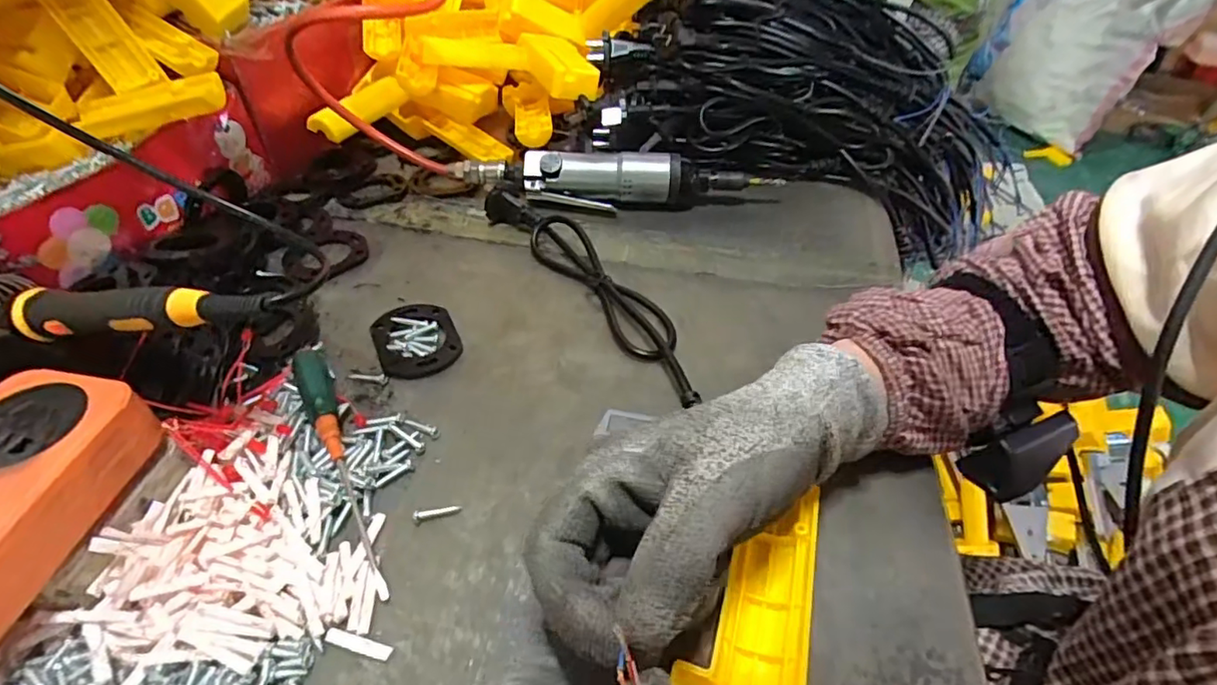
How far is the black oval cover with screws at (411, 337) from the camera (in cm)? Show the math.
Edge pixels: (372, 342), (462, 342)
Real span across the line of sight ≈ 5.6 cm
Span in pixels = 462 - 372 = 90 px
Focal length ≈ 580 px
Distance from the camera = focal length × real span / span in pixels = 580 × 5.6 / 90 = 36.1 cm
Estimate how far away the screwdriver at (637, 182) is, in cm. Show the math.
Edge pixels: (448, 176), (785, 182)
Real span across the line of sight ≈ 28.1 cm
Span in pixels = √((785 - 448)² + (182 - 176)²) = 337 px
Distance from the camera = focal length × real span / span in pixels = 580 × 28.1 / 337 = 48.4 cm
